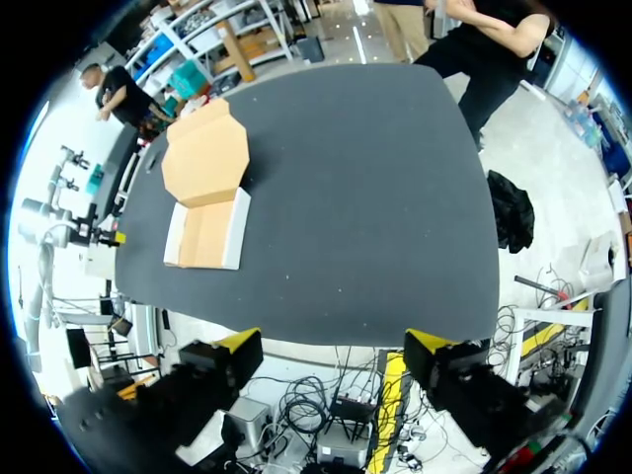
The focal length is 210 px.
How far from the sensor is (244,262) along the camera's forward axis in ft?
1.130

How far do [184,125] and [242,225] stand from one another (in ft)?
0.852

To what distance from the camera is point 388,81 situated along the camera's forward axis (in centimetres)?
36.7

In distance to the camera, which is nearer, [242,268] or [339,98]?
[242,268]

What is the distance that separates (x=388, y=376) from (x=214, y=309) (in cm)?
88.4

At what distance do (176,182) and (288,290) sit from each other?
0.352m

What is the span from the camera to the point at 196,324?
3.999ft

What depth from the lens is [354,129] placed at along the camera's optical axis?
0.352 m

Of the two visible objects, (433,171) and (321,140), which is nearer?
(433,171)

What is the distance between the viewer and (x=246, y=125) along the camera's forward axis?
0.423 m

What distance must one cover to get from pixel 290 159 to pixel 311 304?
0.270 meters

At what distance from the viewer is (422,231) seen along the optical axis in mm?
292

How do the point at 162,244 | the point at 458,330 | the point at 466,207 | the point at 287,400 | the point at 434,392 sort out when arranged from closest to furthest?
the point at 434,392
the point at 458,330
the point at 466,207
the point at 162,244
the point at 287,400

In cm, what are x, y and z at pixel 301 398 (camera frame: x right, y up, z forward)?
(-14.6, -74.9, 87.3)

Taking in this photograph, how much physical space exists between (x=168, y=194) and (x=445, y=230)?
0.686 m

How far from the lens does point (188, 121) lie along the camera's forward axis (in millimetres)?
277

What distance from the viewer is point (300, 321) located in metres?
0.305

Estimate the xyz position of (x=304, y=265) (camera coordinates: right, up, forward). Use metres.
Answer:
(-0.039, -0.018, 0.319)

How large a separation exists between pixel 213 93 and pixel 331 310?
9.655ft

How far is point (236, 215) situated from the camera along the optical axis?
33.1 cm

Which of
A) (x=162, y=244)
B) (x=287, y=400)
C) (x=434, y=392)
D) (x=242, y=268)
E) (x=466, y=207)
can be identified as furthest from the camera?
(x=287, y=400)

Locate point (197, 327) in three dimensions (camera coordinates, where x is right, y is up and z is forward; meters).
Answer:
(-0.967, -0.539, 1.213)
